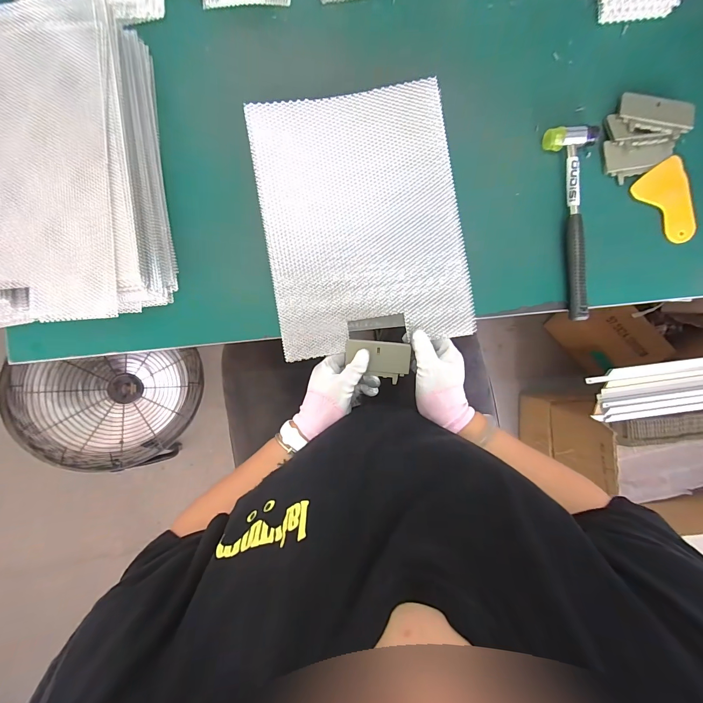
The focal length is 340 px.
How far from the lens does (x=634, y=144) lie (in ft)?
1.391

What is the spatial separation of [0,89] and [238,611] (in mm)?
597

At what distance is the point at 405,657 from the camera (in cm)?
19.2

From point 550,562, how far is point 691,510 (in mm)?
968

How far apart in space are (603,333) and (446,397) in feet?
2.882

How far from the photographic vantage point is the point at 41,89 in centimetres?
38.6

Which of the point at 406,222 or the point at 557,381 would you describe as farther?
the point at 557,381

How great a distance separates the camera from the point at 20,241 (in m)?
0.381

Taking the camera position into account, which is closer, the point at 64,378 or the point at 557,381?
the point at 64,378

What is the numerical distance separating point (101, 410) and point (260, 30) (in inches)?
34.71

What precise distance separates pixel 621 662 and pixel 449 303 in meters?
0.351

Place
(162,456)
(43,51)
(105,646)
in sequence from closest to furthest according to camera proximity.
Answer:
(105,646) < (43,51) < (162,456)

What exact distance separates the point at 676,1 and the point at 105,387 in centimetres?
126.0

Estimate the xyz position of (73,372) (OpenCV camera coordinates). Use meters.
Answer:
(-0.694, 0.053, 0.840)

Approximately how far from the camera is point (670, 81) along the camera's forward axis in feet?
1.445

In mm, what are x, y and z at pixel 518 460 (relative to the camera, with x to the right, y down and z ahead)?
(192, 126, 389)

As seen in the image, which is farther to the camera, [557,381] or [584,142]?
[557,381]

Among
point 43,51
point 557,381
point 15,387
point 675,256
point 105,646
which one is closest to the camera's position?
point 105,646

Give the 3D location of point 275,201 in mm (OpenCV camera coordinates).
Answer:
(-97, -191, 430)

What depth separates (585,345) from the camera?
3.560ft

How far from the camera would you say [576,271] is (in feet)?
1.398

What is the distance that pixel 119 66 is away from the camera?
39.7cm

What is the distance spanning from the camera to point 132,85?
417mm
